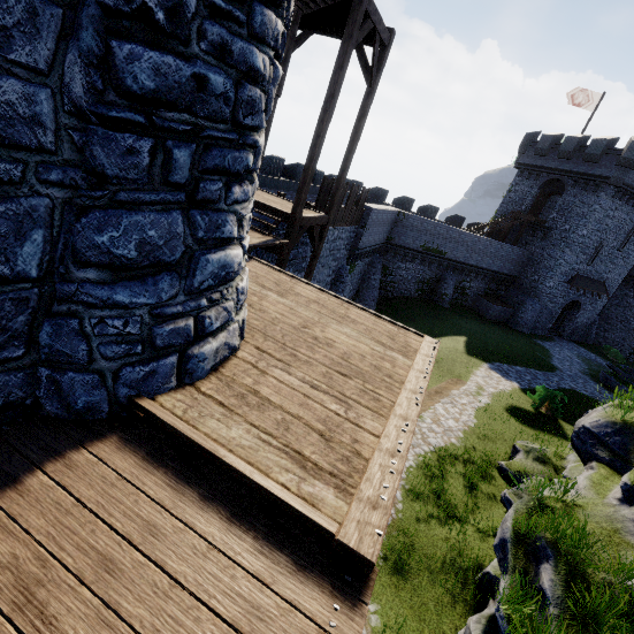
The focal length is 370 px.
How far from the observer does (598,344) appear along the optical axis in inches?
1733

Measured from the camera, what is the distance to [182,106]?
8.96 feet

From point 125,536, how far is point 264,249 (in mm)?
9685

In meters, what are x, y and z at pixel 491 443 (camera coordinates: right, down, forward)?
(7.16, 5.24, 15.47)

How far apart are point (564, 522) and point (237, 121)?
8.71m

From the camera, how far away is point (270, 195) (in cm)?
1491

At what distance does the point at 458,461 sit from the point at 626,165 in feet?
103

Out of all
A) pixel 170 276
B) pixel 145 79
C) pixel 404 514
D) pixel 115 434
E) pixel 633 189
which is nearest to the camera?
pixel 145 79

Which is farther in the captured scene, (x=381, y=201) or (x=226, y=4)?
(x=381, y=201)

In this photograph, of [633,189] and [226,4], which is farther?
[633,189]

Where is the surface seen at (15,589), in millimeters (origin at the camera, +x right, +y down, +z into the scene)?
(-1601, 1445, 1815)

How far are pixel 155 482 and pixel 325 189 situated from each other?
48.2ft

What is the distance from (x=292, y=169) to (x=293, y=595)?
2131 centimetres

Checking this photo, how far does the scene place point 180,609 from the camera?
2.00 m

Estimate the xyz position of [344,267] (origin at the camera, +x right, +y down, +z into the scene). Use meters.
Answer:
(1.65, -3.08, 23.36)

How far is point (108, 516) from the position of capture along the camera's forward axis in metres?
2.32

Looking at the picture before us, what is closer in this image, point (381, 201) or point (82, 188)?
point (82, 188)

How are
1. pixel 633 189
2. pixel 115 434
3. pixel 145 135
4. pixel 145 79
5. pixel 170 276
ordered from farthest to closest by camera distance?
pixel 633 189 > pixel 170 276 > pixel 115 434 > pixel 145 135 > pixel 145 79

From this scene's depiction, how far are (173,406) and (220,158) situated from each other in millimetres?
2257

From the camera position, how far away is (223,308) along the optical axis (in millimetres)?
3956

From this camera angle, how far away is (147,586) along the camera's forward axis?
6.71 feet

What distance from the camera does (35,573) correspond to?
190 cm

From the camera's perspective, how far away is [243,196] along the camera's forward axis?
12.7 ft
